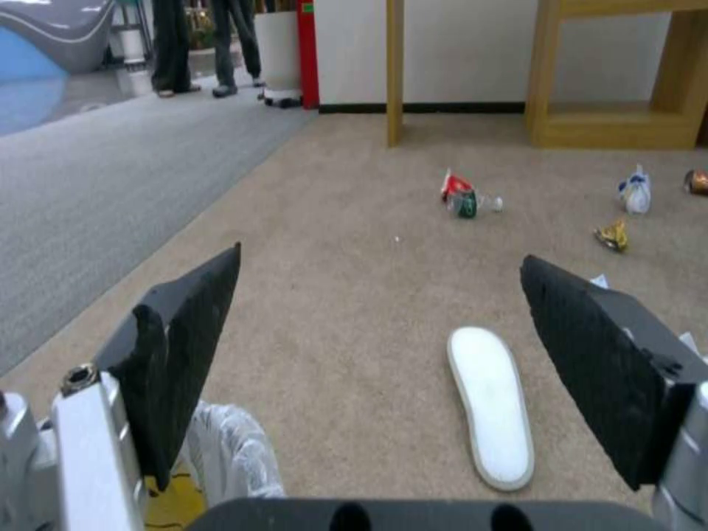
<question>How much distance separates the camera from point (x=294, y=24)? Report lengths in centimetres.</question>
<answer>233.1 cm</answer>
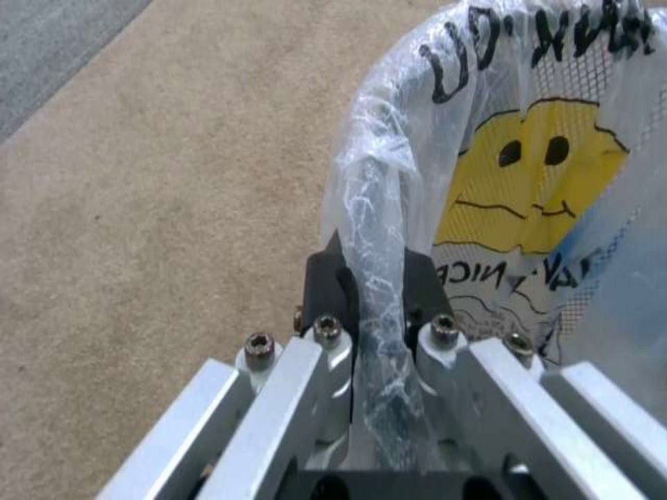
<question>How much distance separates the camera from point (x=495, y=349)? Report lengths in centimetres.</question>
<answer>8.0 cm</answer>
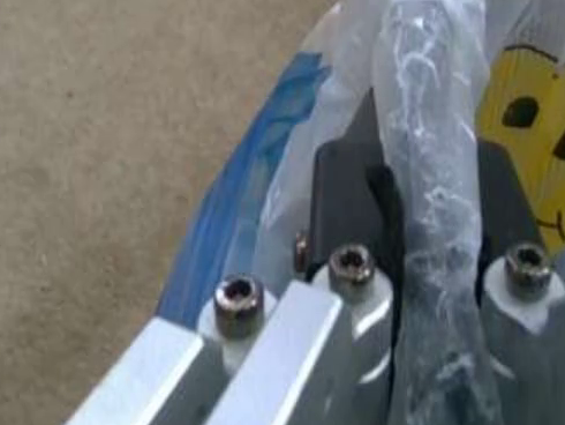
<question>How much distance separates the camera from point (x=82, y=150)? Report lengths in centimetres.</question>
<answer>46.9 cm</answer>
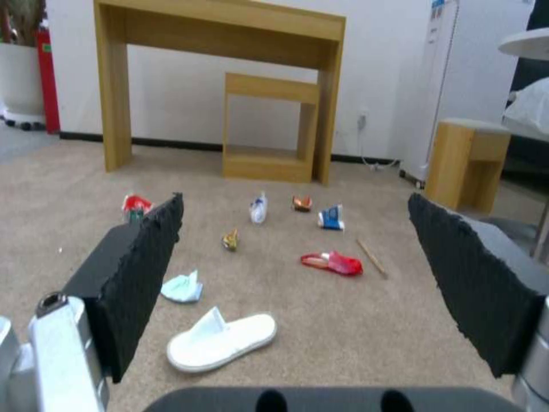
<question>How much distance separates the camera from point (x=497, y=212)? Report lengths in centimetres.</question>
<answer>176.3 cm</answer>
